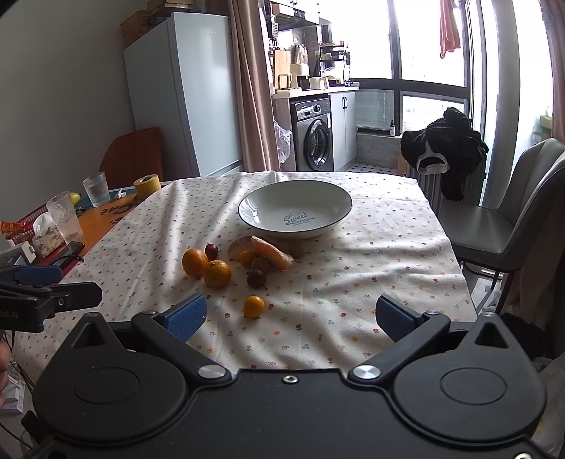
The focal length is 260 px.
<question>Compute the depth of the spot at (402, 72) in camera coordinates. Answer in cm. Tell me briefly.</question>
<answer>About 221cm.</answer>
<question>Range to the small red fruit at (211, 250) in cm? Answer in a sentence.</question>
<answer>It's roughly 40cm from the lens.</answer>
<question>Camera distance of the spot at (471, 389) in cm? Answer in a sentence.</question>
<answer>The depth is 4cm.</answer>
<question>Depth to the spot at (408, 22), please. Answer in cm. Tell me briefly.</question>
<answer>Depth: 183cm.</answer>
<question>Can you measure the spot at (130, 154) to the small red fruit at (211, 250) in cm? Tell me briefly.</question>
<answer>Close to 114cm.</answer>
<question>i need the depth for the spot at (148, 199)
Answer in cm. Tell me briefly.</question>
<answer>Depth: 63cm.</answer>
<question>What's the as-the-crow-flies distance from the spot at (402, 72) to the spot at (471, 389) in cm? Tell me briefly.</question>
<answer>Around 299cm.</answer>
